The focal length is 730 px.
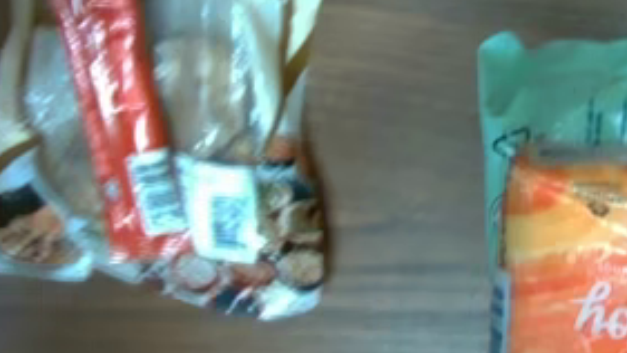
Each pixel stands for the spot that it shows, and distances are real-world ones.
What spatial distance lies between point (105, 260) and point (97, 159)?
0.044m

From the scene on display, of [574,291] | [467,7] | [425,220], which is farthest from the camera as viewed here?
[425,220]

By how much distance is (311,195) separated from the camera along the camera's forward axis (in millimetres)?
295

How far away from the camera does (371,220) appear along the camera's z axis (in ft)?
0.986

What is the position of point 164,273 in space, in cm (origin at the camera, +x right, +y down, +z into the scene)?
(-5.9, 4.0, 30.8)

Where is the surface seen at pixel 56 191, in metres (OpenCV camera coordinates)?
(-0.102, 0.006, 0.312)

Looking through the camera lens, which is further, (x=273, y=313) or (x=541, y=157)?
(x=273, y=313)

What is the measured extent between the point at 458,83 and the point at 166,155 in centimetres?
11.5

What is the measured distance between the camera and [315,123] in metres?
0.298

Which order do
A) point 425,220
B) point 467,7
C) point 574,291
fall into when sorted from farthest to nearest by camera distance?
point 425,220
point 467,7
point 574,291

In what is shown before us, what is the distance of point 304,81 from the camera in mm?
295

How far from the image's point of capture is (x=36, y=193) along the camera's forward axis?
12.52 inches

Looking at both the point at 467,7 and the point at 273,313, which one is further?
the point at 273,313

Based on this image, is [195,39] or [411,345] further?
[411,345]

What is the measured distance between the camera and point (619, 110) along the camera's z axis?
159 millimetres

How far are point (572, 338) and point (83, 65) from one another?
0.677 ft

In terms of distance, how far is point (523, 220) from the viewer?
0.488 feet

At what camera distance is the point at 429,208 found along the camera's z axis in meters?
0.291

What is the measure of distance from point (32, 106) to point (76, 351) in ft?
0.415

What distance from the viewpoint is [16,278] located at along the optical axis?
37.2 centimetres

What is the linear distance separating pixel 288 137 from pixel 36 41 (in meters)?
0.112

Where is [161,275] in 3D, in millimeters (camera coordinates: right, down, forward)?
(-61, 41, 309)
